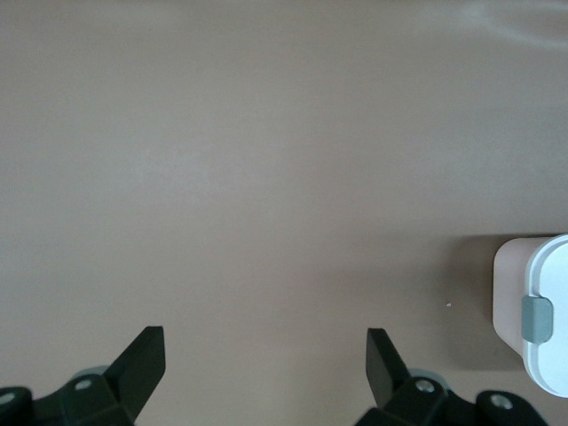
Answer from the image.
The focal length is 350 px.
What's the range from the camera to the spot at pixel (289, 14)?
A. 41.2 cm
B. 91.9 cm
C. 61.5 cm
C
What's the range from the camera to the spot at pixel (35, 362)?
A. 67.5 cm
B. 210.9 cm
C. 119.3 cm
A
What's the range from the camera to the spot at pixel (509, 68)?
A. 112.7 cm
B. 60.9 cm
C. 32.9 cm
B
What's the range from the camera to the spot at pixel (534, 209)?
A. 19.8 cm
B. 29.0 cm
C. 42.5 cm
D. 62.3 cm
D
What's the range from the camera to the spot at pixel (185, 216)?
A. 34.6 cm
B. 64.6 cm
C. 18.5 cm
B
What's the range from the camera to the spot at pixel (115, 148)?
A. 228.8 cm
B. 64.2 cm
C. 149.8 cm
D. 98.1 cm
B
